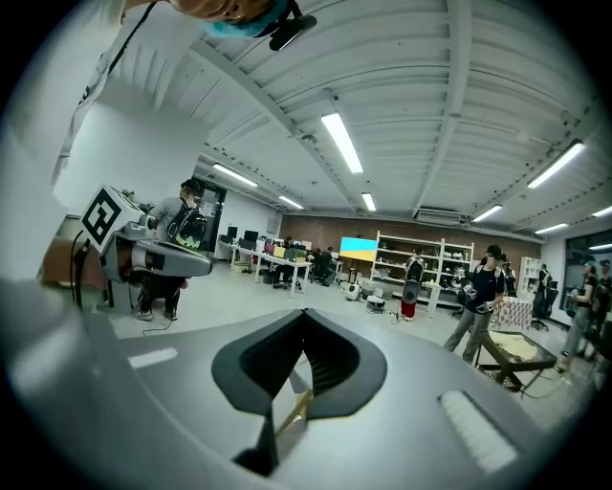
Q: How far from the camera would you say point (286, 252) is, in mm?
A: 3125
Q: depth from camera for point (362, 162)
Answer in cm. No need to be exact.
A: 246
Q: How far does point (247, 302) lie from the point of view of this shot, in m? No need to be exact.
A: 2.34
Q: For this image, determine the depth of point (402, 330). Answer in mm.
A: 1984
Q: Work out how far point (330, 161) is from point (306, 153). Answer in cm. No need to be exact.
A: 61
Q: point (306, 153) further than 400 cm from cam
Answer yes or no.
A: No.
